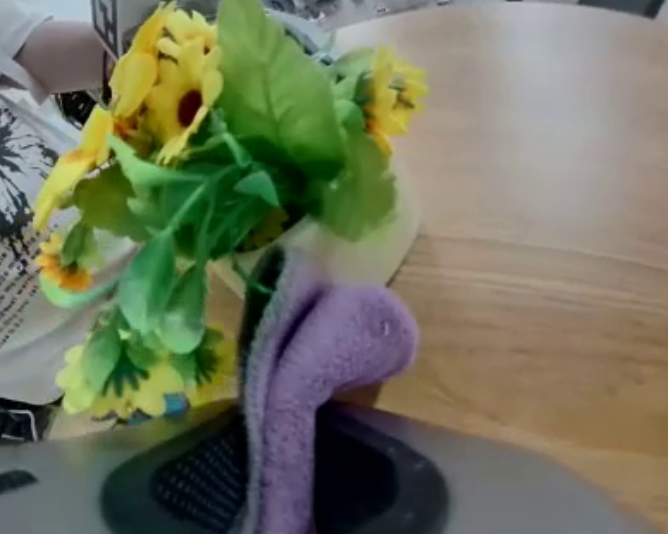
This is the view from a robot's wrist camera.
1. Which is further off, the spot at pixel 477,59 or the purple cloth @ 314,367?
The spot at pixel 477,59
2. Figure out whether the spot at pixel 191,416 or the spot at pixel 458,99 is nearer the camera.
The spot at pixel 191,416
3. Please report the distance between the lens and the spot at pixel 291,412. Use mm.
84 millimeters
4. Give me the depth of the spot at pixel 470,291. Use mm.
139 millimeters
